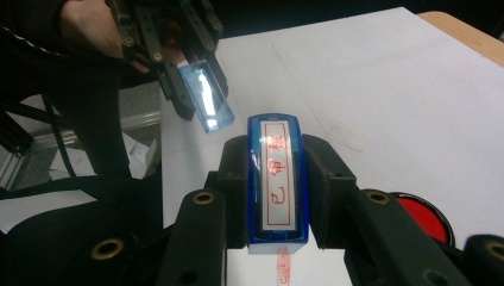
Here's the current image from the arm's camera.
In the real world, how long is the red-lettered white label at 278,211 (mm)? Answer in JSON.
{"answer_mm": 38}
How much is the width of the red-lettered white label at 278,211 (mm)? Answer in JSON.
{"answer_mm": 11}
Now find how far the red-lettered white label at 278,211 is from the small blue rectangular plastic stamp at 277,168. [mm] Answer in JSON.
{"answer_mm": 14}
